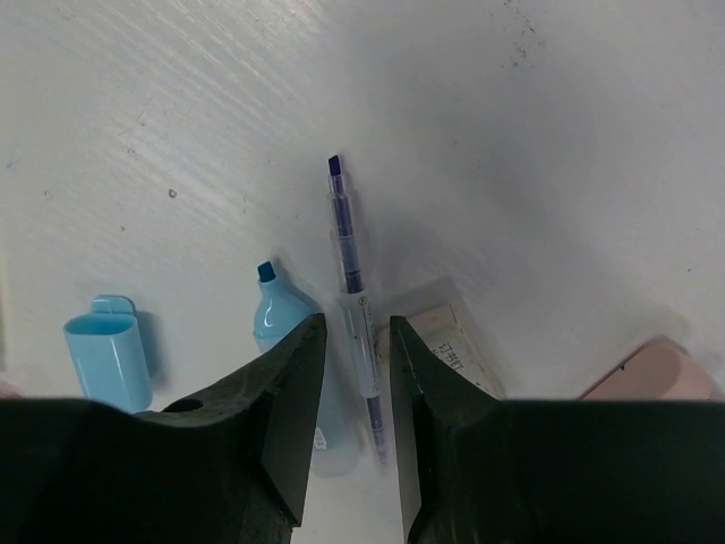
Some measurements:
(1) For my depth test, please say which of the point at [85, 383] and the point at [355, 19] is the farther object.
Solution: The point at [85, 383].
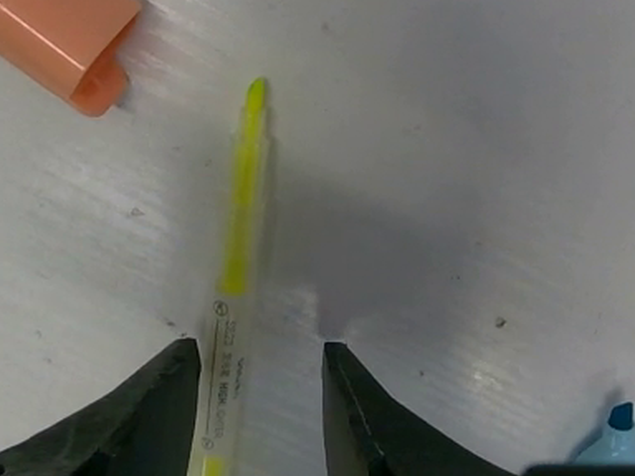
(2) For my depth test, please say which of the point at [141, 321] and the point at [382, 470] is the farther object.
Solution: The point at [141, 321].
